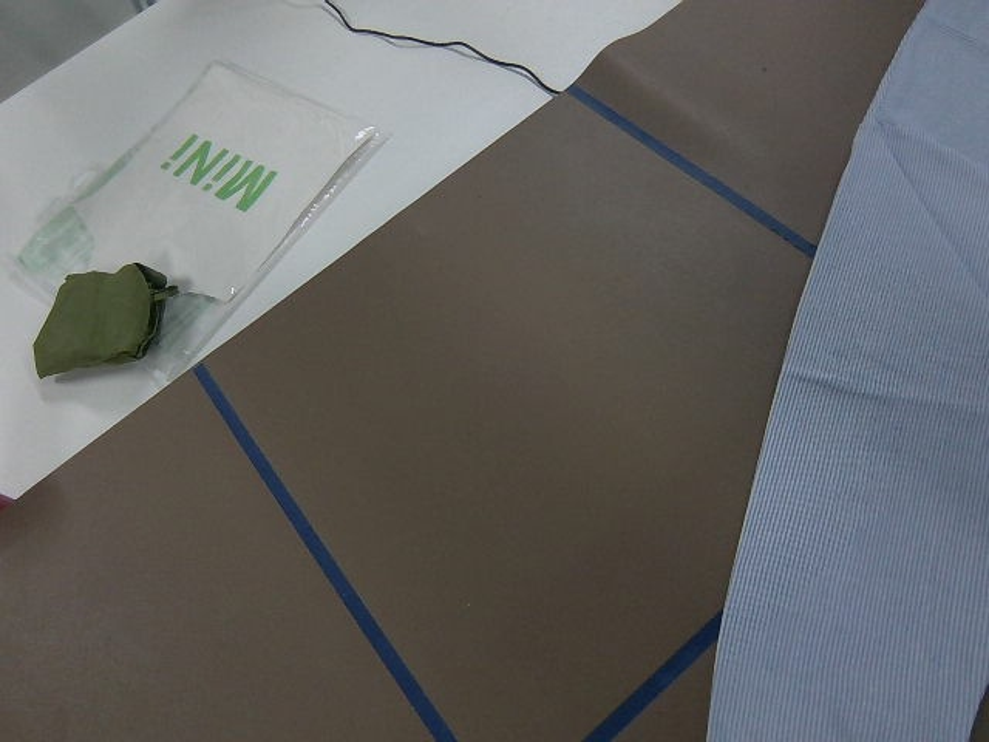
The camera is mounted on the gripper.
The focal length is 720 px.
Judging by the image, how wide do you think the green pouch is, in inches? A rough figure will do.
5 in.
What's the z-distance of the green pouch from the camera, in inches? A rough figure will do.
28 in.
